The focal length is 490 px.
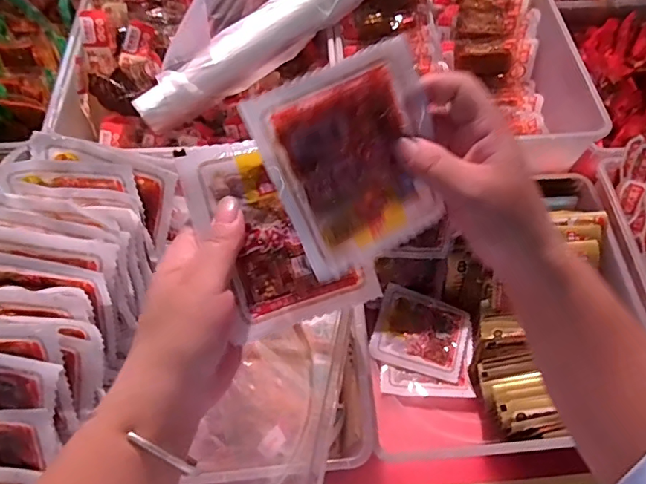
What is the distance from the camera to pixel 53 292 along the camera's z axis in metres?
0.339

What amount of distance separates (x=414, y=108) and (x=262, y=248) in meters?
0.117

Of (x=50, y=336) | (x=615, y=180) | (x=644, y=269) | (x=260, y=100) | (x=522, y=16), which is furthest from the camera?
(x=522, y=16)

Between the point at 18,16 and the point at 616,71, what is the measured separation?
80.1 centimetres

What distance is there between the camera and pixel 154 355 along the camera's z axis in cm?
23.4

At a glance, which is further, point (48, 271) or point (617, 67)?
point (617, 67)

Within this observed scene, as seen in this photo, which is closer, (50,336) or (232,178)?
(232,178)

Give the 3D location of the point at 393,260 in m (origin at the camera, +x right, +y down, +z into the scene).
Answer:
(0.086, 0.023, 0.584)

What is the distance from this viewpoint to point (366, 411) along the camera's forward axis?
43.5cm

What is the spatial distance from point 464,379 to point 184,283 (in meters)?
0.427

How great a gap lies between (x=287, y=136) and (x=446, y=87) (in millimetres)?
88

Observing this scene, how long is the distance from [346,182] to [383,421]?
1.218 ft

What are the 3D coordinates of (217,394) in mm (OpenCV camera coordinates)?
(-55, 80, 262)

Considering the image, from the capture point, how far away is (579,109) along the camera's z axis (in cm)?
55.4

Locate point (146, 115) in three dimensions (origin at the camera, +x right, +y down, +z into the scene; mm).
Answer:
(-194, -140, 555)

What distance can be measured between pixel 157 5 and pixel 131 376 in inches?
20.87

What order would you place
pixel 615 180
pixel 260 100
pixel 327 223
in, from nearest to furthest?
pixel 260 100
pixel 327 223
pixel 615 180

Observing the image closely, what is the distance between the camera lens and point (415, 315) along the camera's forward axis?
598 mm

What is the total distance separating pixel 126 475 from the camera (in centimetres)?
22.5

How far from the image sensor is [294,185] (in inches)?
10.52

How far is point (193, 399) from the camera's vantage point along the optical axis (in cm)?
24.4

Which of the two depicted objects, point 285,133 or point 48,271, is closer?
point 285,133

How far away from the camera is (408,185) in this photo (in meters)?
0.284
